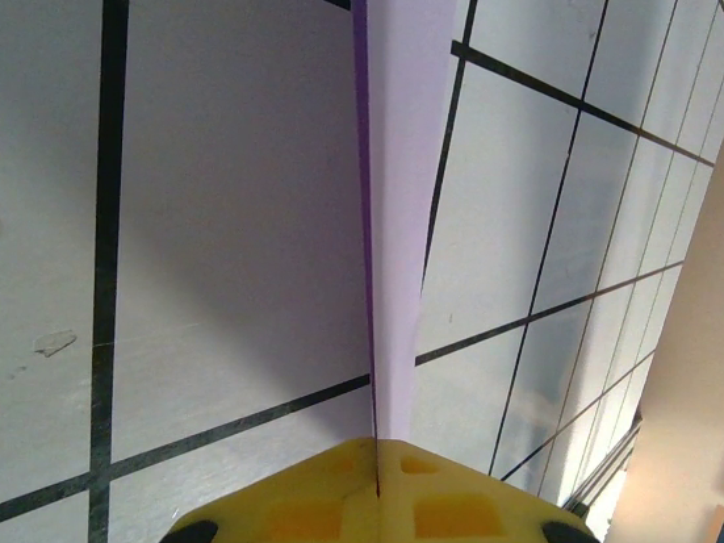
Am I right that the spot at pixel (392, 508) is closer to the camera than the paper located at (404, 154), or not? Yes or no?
yes
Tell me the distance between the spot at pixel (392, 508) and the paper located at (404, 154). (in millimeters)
They're about 97 millimeters apart.
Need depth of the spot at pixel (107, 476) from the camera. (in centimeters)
10 centimeters from the camera.
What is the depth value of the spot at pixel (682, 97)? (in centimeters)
I'd estimate 35 centimeters.
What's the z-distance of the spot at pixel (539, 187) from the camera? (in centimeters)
It's about 22 centimeters away.
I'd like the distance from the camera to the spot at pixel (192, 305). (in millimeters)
Maybe 106 millimeters.
